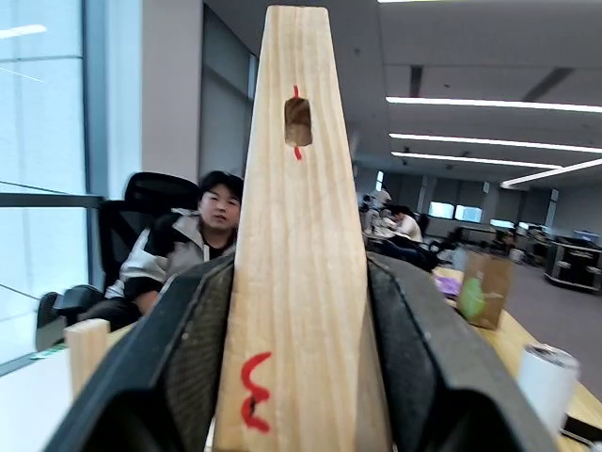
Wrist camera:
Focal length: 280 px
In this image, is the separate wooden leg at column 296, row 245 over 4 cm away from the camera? Yes
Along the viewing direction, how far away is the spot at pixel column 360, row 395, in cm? 7.1 cm
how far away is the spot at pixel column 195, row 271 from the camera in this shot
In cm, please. 7.7 cm
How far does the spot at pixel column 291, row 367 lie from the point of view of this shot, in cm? 7.3 cm
